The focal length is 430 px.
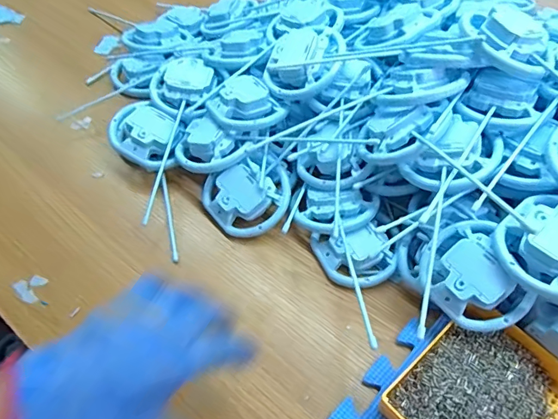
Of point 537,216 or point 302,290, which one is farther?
point 302,290

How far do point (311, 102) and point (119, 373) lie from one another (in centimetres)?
36.5

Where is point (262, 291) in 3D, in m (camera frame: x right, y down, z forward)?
(-0.017, 0.089, 0.462)

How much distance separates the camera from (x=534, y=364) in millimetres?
382

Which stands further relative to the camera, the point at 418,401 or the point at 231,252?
the point at 231,252

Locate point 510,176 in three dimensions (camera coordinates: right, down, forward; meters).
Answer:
(0.231, -0.033, 0.412)

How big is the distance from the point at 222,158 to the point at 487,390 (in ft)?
1.194

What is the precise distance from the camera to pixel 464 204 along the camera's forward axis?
417 mm

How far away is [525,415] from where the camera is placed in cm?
36.0

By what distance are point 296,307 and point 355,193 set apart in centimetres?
14.3

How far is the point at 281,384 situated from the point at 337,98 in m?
0.317

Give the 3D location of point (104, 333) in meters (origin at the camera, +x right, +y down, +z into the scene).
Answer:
(-0.107, 0.077, 0.270)

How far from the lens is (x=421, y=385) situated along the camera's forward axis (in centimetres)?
36.6

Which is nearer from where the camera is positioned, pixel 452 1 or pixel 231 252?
pixel 231 252

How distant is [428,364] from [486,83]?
294 millimetres

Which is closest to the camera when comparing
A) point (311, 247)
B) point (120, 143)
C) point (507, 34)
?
point (507, 34)

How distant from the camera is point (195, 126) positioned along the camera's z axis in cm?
53.7

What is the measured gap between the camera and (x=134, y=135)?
20.86 inches

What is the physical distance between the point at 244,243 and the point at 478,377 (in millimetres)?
281

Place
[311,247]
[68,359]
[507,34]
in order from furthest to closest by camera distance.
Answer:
[311,247], [507,34], [68,359]

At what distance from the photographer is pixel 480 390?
359 mm

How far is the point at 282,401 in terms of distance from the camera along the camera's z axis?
1.295 feet

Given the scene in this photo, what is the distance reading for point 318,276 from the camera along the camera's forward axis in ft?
1.555
